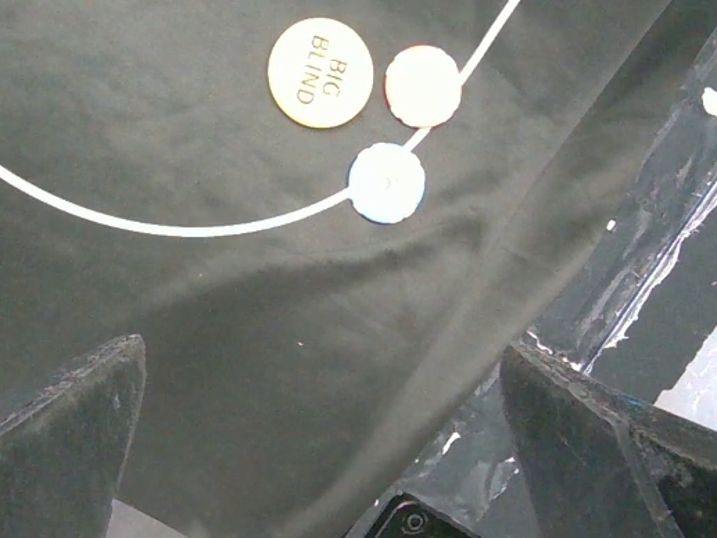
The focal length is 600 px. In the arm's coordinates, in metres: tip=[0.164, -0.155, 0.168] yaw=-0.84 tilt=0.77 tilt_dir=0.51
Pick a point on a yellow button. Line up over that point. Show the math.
Yellow button: at (321, 60)
Where the gripper would land: (259, 277)
Error right in the picture: about 0.030 m
Error up in the picture: about 0.104 m
Picture right, in the arm's axes = (cos(yaw), sin(yaw)) = (cos(-0.84), sin(-0.84)) = (0.667, -0.745)
Picture up, in the arm's axes = (-sin(yaw), cos(yaw)) = (0.745, 0.667)
Move = error right * picture right + error up * picture up = 0.030 * (0.667, -0.745) + 0.104 * (0.745, 0.667) = (0.097, 0.047) m
New position = tip + move = (0.164, -0.155) + (0.097, 0.047) = (0.261, -0.108) m
Length of the move = sqrt(0.097^2 + 0.047^2) = 0.108 m
Already lined up (within 0.02 m)? 0.108 >= 0.02, so no
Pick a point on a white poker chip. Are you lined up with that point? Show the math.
White poker chip: at (386, 176)
Where the gripper would land: (259, 277)
Error right in the picture: about 0.063 m
Error up in the picture: about 0.049 m
Picture right, in the arm's axes = (cos(yaw), sin(yaw)) = (cos(-0.84), sin(-0.84)) = (0.667, -0.745)
Picture up, in the arm's axes = (-sin(yaw), cos(yaw)) = (0.745, 0.667)
Move = error right * picture right + error up * picture up = 0.063 * (0.667, -0.745) + 0.049 * (0.745, 0.667) = (0.079, -0.014) m
New position = tip + move = (0.164, -0.155) + (0.079, -0.014) = (0.243, -0.169) m
Length of the move = sqrt(0.079^2 + (-0.014)^2) = 0.080 m
Lined up (within 0.02 m)? 0.080 >= 0.02, so no
